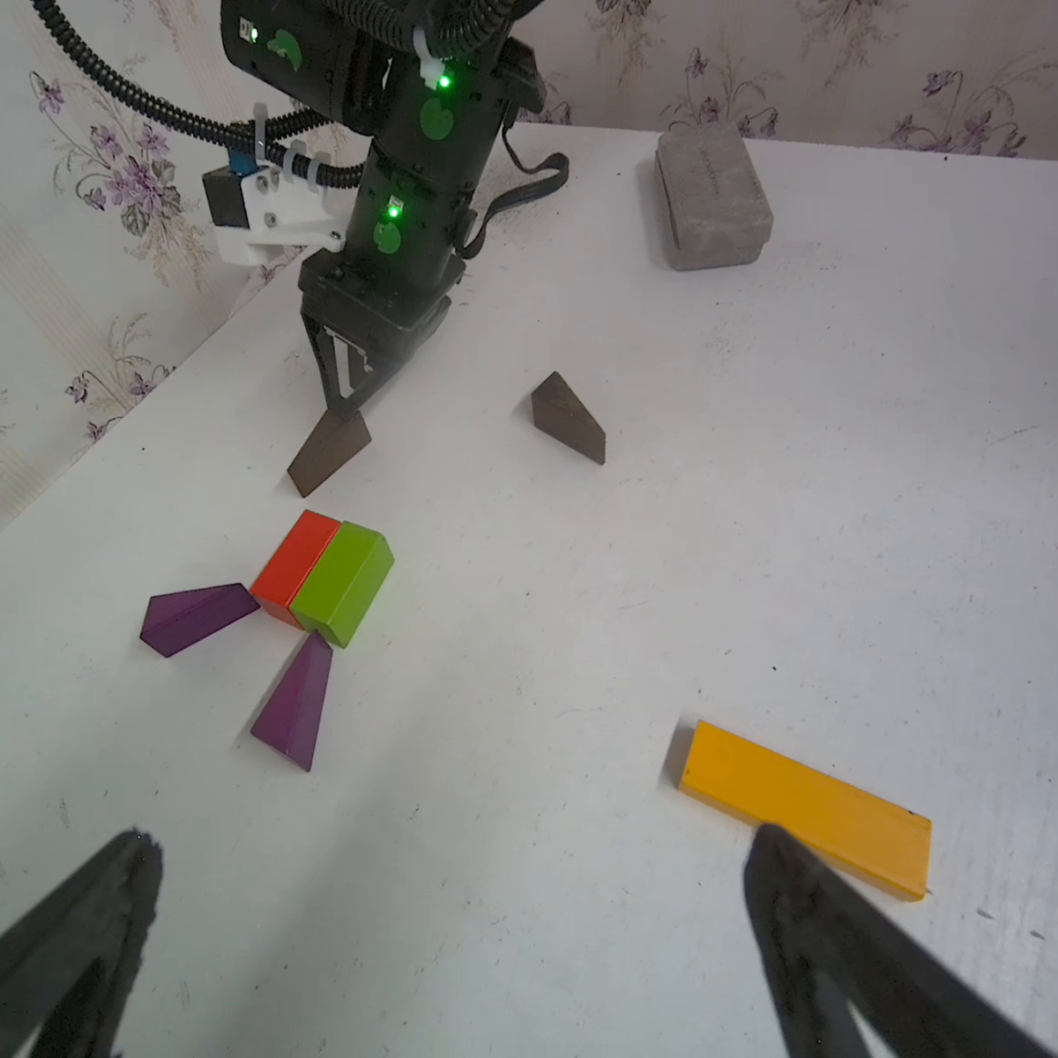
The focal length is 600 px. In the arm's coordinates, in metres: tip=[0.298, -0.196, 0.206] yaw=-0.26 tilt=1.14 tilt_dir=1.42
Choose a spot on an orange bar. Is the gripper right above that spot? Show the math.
Orange bar: at (808, 807)
Where the gripper would land: (556, 953)
Offset right in the picture ≈ 0.109 m
Offset up in the picture ≈ 0.045 m
Picture right, in the arm's axes = (cos(yaw), sin(yaw)) = (cos(-0.26), sin(-0.26)) = (0.966, -0.257)
Picture up, in the arm's axes = (-sin(yaw), cos(yaw)) = (0.257, 0.966)
Move = offset right × picture right + offset up × picture up = 0.109 × (0.966, -0.257) + 0.045 × (0.257, 0.966) = (0.117, 0.015) m
New position = tip + move = (0.298, -0.196) + (0.117, 0.015) = (0.415, -0.181) m
Distance to move = √(0.117² + 0.015²) = 0.118 m
Lined up (within 0.02 m)? 0.118 ≥ 0.02, so no
